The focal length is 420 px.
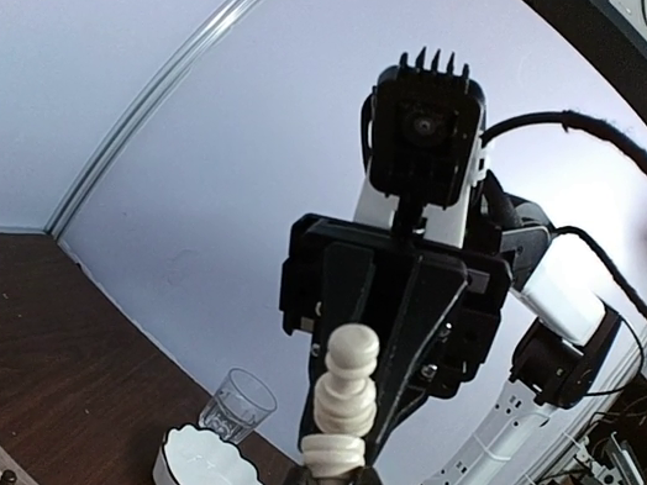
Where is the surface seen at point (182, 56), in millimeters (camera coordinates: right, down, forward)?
(-260, -347, 690)

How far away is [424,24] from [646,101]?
186.0cm

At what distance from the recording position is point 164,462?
34.8cm

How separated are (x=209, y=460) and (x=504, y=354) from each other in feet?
1.700

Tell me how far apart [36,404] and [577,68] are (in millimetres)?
993

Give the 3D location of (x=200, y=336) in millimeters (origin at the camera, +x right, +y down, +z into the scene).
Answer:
(-213, 160, 686)

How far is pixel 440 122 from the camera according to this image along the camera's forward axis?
5.26 inches

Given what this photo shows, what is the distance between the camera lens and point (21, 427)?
28.6 centimetres

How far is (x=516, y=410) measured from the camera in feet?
1.358

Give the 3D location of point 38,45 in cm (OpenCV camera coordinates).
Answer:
(-35.9, -25.6, 40.5)

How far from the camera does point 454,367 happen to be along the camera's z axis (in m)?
0.181

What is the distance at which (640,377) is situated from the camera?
24.88 inches

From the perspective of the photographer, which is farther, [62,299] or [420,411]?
[420,411]

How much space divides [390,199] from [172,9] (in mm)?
607

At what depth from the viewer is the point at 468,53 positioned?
2.237ft

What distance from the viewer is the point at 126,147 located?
70.7cm

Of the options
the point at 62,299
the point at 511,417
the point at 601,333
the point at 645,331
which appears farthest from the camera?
the point at 645,331

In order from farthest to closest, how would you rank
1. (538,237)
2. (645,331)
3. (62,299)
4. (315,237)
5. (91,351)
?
(645,331)
(62,299)
(91,351)
(538,237)
(315,237)

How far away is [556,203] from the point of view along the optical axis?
66.7 cm

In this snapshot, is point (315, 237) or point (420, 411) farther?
point (420, 411)

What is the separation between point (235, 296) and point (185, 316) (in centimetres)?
9.8

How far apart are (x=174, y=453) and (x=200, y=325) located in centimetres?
30.3

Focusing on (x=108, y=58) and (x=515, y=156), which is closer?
(x=108, y=58)
